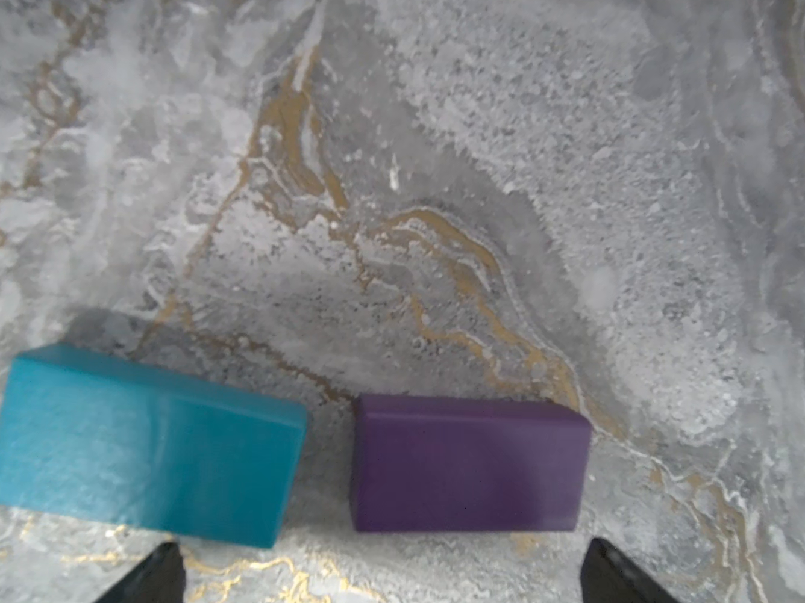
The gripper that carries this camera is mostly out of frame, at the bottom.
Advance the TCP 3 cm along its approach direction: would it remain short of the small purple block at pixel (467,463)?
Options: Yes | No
No
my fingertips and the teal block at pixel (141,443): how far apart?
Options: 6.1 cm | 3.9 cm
6.1 cm
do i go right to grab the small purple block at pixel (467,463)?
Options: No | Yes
Yes
